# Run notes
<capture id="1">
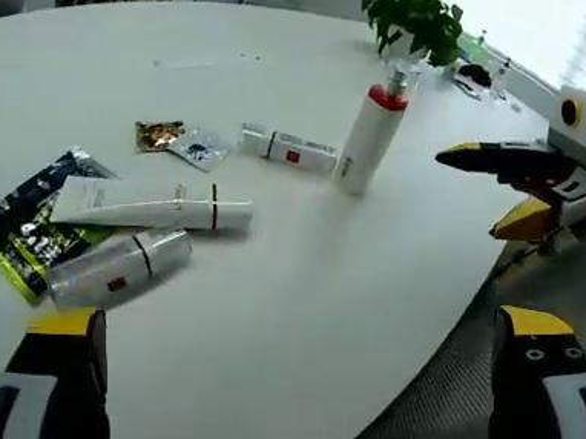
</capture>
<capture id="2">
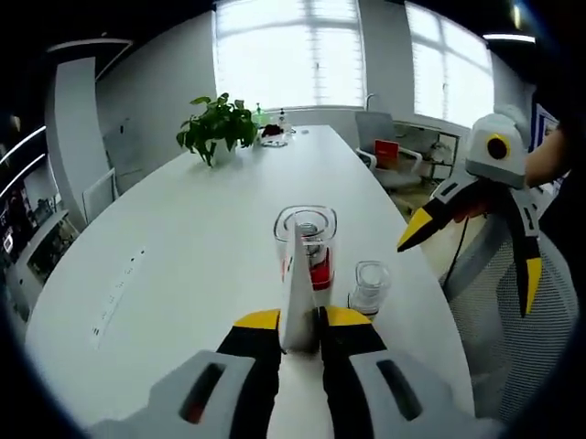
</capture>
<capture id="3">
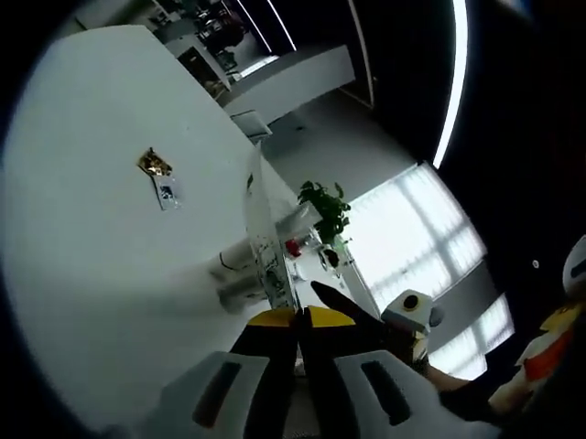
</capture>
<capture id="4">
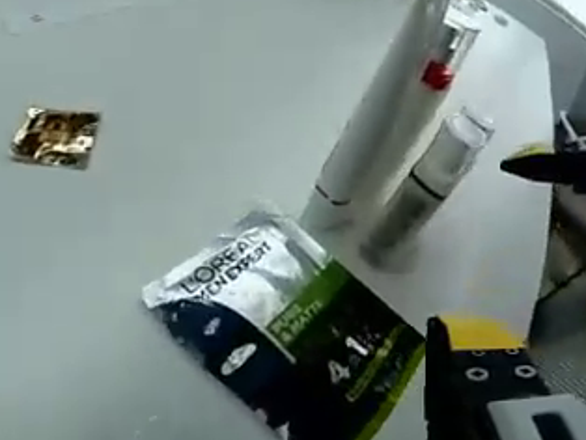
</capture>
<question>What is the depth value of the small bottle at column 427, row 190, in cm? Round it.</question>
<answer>23cm</answer>
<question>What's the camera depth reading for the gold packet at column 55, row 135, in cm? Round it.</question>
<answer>26cm</answer>
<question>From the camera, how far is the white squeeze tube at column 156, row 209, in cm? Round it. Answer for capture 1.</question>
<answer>27cm</answer>
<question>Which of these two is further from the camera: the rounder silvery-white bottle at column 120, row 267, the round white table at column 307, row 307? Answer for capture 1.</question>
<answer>the round white table</answer>
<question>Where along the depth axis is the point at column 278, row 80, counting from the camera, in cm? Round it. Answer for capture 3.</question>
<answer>228cm</answer>
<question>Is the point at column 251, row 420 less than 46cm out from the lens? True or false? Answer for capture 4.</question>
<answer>true</answer>
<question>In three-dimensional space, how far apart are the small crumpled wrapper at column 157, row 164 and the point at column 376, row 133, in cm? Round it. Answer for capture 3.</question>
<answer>338cm</answer>
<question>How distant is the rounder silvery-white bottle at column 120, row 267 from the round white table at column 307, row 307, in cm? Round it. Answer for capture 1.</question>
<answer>15cm</answer>
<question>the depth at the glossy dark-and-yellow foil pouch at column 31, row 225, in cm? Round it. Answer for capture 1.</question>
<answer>22cm</answer>
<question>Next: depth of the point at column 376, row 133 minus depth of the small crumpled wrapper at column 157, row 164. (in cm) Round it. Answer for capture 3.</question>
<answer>265cm</answer>
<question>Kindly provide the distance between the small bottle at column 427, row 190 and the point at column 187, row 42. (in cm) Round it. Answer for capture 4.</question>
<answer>32cm</answer>
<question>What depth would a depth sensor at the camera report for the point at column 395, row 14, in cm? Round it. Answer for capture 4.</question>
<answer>72cm</answer>
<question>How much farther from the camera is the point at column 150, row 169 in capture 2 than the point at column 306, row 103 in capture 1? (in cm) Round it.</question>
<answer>173cm</answer>
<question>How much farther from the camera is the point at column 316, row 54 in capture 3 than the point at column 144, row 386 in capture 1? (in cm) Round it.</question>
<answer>191cm</answer>
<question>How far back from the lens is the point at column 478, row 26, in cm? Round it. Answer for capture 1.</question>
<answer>185cm</answer>
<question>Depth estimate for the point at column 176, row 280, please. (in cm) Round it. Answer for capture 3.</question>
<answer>20cm</answer>
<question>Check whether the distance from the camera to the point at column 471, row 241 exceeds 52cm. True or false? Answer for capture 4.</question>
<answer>false</answer>
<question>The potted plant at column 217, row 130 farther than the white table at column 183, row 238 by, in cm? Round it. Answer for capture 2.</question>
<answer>29cm</answer>
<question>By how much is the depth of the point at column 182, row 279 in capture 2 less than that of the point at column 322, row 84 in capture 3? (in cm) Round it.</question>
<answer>229cm</answer>
